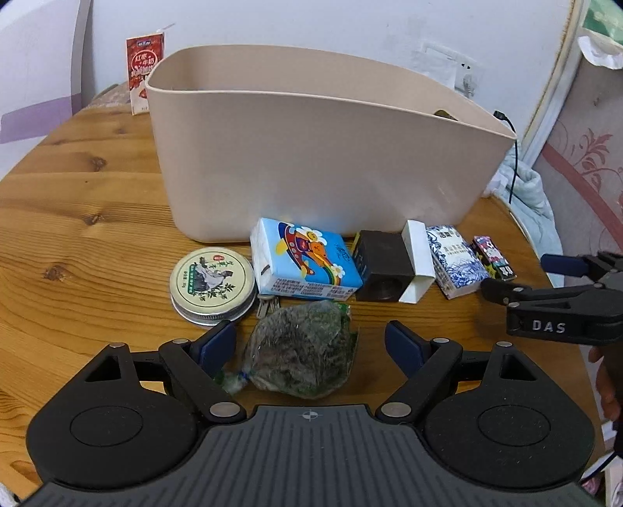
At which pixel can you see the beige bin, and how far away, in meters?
[312, 156], 0.159 meters

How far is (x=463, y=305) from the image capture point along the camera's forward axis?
0.212 m

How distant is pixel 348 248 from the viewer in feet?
0.710

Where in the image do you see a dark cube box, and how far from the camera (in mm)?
(383, 269), 182 mm

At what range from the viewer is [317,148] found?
0.508ft

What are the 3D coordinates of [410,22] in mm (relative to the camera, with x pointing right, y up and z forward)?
(213, 505, 450)

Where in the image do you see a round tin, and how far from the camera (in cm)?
(212,284), 16.4 cm

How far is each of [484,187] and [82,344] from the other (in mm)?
333

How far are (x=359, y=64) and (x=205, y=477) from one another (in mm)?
401

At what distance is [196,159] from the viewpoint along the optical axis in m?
0.145

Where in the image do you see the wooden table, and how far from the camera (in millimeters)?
(97,234), 195 millimeters

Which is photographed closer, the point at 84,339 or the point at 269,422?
the point at 269,422

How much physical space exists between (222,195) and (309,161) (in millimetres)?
56

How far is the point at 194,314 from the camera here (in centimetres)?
15.1

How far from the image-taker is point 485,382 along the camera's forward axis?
0.065 metres

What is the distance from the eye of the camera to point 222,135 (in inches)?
5.32

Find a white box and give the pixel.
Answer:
(418, 261)

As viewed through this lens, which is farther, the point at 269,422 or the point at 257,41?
the point at 257,41

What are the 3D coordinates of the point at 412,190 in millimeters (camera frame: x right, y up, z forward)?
(73, 47, 197)

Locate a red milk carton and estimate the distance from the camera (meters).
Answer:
(143, 70), 0.310 meters

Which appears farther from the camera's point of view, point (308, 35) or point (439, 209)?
point (308, 35)

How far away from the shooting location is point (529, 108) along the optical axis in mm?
565

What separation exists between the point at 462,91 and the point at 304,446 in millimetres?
770
